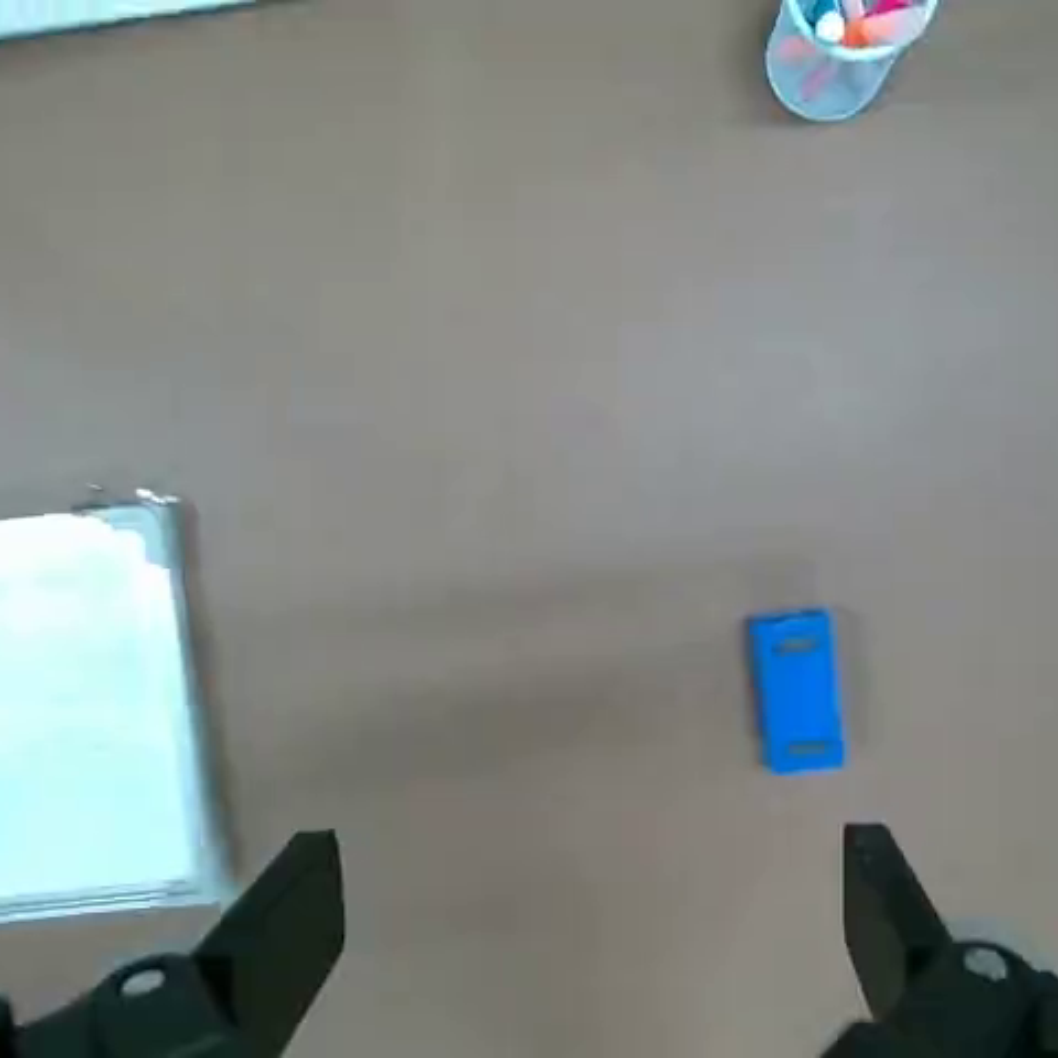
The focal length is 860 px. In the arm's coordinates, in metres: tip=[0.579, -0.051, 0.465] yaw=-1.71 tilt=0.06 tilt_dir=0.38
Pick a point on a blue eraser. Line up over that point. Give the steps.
Blue eraser: at (792, 644)
Spot straight below the gripper: (657, 570)
Error right in the image ≈ 0.092 m
Error up in the image ≈ -0.048 m
Image right, in the arm's axes = (cos(yaw), sin(yaw)) = (cos(-1.71), sin(-1.71)) = (-0.139, -0.990)
Image up, in the arm's axes = (-sin(yaw), cos(yaw)) = (0.990, -0.139)
Move = error right × image right + error up × image up = 0.092 × (-0.139, -0.990) + (-0.048) × (0.990, -0.139) = (-0.060, -0.084) m
Goal = tip + move = (0.579, -0.051) + (-0.060, -0.084) = (0.519, -0.135) m
Length of the move = √((-0.060)² + (-0.084)²) = 0.103 m
Lined up before the move (within 0.02 m)? 0.103 ≥ 0.02, so no
